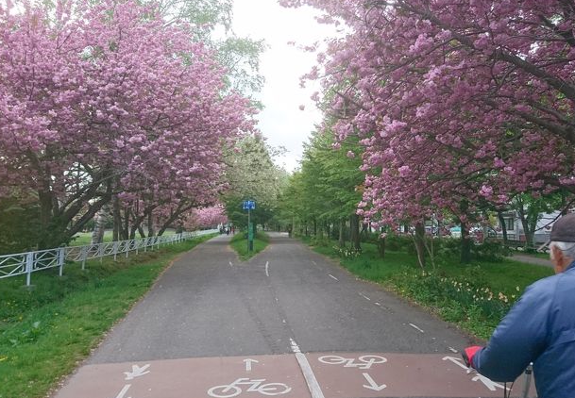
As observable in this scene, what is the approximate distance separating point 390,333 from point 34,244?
12208mm

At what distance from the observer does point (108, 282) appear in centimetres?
1552

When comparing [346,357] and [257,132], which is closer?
[346,357]

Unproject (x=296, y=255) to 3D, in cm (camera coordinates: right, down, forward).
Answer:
(56, 335, 2909)

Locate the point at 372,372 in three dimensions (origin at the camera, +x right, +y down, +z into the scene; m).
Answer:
(1.12, 2.29, 6.44)

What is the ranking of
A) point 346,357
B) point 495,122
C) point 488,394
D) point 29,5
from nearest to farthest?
point 488,394 → point 346,357 → point 495,122 → point 29,5

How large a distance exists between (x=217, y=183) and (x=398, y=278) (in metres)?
13.9

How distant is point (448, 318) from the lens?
33.4 ft

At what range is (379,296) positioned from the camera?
44.1ft

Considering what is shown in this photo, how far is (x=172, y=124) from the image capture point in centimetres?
1593

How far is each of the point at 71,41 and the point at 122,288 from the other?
750 cm

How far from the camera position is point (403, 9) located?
23.4 feet

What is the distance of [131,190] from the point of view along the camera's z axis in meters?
17.3

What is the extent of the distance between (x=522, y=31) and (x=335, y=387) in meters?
5.99

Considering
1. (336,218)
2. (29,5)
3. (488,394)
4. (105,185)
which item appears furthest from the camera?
(336,218)

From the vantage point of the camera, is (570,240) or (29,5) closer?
(570,240)

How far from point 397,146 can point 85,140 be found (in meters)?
10.4

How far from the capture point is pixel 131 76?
14623mm

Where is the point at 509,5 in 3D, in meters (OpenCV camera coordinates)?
(3.00, -2.62, 6.63)

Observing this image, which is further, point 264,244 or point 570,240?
point 264,244

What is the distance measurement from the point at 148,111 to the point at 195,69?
245 centimetres

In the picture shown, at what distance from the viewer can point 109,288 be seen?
1420 centimetres

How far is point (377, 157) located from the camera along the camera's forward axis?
8.79 meters
